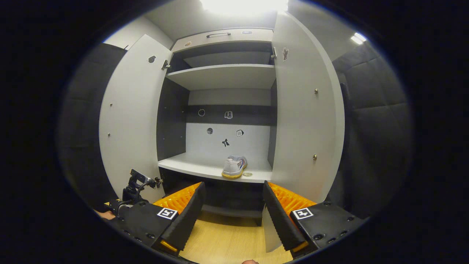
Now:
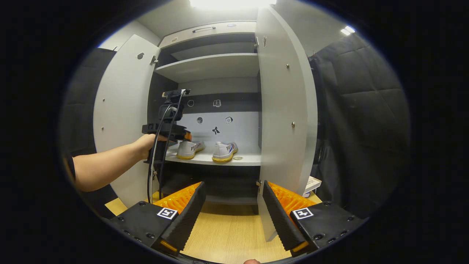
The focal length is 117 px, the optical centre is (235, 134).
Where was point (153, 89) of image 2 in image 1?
[164, 96]
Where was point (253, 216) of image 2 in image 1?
[255, 228]
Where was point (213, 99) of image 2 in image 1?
[225, 110]
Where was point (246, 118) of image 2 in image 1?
[257, 133]
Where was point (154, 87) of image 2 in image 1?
[164, 93]
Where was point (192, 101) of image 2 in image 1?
[203, 110]
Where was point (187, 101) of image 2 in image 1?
[198, 110]
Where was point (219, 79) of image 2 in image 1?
[232, 89]
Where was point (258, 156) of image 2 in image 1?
[268, 173]
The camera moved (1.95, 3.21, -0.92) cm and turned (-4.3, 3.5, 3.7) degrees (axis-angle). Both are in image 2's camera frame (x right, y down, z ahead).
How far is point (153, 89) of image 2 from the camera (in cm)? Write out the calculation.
Match in image 1: (164, 96)
Lens distortion: too large to triangulate
Depth: about 40.1 cm
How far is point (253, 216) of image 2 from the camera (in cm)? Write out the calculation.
Match in image 1: (255, 228)
Lens distortion: too large to triangulate
Depth: about 38.9 cm
